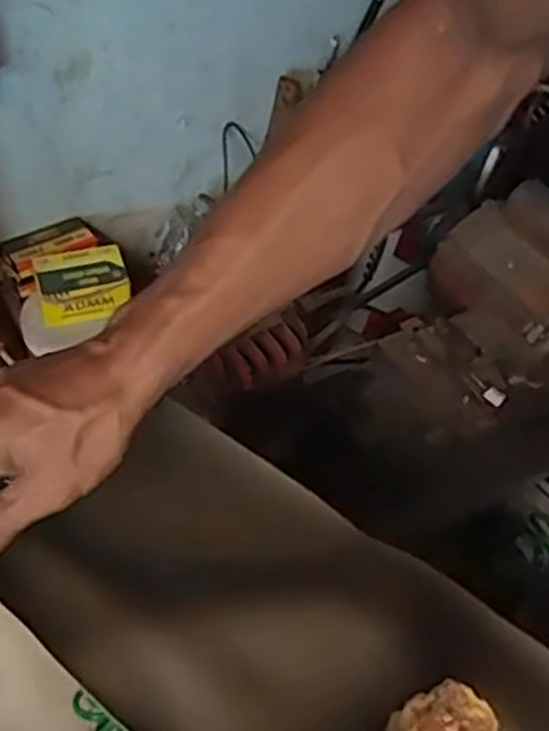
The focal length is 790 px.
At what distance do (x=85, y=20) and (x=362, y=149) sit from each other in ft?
2.161

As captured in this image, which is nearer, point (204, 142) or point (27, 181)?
point (27, 181)

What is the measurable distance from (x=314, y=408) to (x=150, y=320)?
52.7 cm

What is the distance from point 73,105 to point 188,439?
2.135 feet

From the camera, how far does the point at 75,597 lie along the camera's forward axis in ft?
1.291

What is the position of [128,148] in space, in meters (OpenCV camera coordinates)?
(-0.204, -0.303, 1.087)

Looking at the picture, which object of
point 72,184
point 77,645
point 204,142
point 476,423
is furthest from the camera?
point 204,142

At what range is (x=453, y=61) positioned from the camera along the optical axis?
1.222ft

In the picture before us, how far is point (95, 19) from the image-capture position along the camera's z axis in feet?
3.004

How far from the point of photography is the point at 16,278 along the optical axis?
3.333 feet

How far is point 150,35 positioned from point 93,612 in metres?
0.818

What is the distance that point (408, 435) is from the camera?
94.1cm

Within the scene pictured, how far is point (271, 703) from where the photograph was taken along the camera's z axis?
0.381 m

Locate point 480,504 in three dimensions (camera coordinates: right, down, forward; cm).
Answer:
(25.6, 17.4, 101.7)

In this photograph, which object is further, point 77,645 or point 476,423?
point 476,423

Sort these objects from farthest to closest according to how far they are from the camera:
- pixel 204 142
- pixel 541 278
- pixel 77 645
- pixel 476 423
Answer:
1. pixel 204 142
2. pixel 476 423
3. pixel 541 278
4. pixel 77 645

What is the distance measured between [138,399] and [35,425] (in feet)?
0.167

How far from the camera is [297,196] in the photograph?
0.381 m

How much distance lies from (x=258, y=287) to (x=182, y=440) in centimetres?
13.6

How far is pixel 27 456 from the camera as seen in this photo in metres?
0.373

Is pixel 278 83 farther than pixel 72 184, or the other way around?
pixel 278 83

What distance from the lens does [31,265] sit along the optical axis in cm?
100.9

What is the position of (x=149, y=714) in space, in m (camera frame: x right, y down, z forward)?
(-0.058, 0.162, 0.366)
